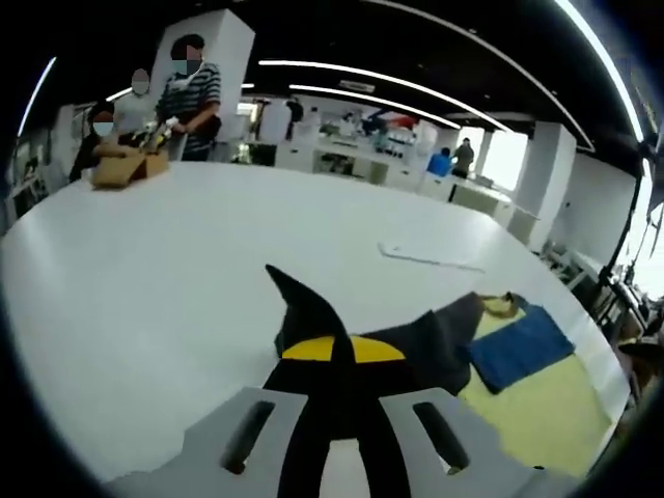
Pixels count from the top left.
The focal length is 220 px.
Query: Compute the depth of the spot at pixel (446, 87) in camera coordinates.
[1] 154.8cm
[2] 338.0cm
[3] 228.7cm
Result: 2
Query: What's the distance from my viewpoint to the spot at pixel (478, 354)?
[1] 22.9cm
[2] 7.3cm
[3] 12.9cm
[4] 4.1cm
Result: 1
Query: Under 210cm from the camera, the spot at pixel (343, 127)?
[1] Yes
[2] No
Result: 2
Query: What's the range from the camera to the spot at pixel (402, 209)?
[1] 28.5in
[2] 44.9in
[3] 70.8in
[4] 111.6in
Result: 1
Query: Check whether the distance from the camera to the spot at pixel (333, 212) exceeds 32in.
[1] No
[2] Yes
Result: 1
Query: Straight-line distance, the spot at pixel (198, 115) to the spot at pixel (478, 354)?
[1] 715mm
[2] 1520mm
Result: 2
